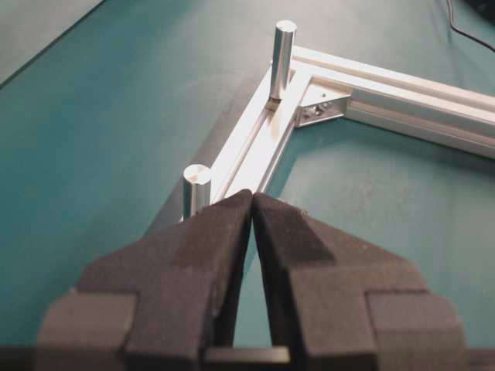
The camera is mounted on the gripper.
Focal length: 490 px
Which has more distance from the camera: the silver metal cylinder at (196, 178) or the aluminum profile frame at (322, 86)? the aluminum profile frame
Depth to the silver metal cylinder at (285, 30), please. roughly 28.0cm
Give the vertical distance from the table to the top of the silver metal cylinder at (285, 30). roughly 8.6cm
